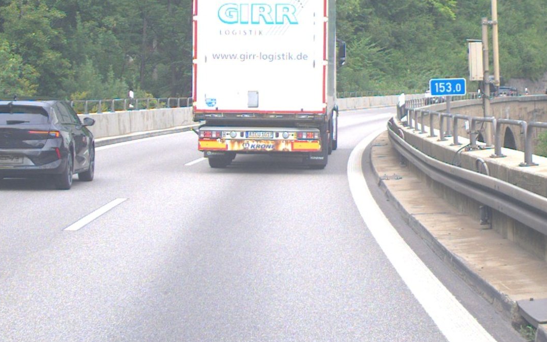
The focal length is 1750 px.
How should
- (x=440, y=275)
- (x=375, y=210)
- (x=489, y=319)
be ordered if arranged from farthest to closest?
(x=375, y=210) > (x=440, y=275) > (x=489, y=319)

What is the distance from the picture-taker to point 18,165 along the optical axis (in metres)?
25.8

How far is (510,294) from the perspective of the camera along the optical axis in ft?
40.5

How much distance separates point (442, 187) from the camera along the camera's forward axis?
85.0 ft

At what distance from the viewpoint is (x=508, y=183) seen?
16.3 meters

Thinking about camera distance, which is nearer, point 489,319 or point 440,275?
point 489,319

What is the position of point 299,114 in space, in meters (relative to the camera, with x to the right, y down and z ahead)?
(0.48, -1.03, 32.23)

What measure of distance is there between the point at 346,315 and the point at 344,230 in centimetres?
745

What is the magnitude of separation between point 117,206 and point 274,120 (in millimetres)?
13239

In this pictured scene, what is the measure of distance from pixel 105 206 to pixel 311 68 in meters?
9.86

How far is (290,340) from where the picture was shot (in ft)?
36.3

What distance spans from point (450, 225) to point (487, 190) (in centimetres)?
67

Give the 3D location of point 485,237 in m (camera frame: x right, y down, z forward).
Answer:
(2.05, 0.64, 16.96)

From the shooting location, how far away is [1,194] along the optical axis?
25.2 meters

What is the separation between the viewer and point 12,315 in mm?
11964

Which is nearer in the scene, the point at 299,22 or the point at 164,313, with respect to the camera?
the point at 164,313

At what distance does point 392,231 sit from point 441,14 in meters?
8.09

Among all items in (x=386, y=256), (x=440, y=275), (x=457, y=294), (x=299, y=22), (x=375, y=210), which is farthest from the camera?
(x=299, y=22)

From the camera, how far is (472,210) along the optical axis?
20856 millimetres

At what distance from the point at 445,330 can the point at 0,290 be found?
12.7ft

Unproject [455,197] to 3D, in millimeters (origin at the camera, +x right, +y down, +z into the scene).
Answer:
(2428, 348, 23466)

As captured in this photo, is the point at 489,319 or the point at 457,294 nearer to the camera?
the point at 489,319

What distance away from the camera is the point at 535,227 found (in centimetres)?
1567
